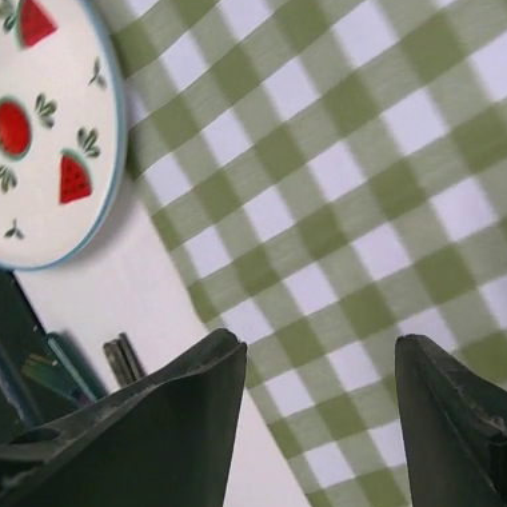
### What's the distance from the claw tips to the cloth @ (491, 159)?
roughly 144 mm

### What's the distance from the claw tips to the plate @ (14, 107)?
roughly 316 mm

